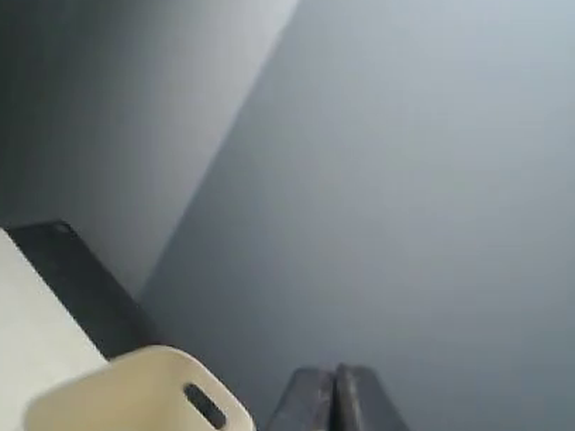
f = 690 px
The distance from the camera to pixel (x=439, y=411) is 1009 mm.
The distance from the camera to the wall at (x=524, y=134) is 900 mm.
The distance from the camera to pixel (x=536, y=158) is 892 mm.
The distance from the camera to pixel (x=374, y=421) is 94 mm.
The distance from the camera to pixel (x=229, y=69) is 1255 mm.
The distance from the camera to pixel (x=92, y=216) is 1530 mm.
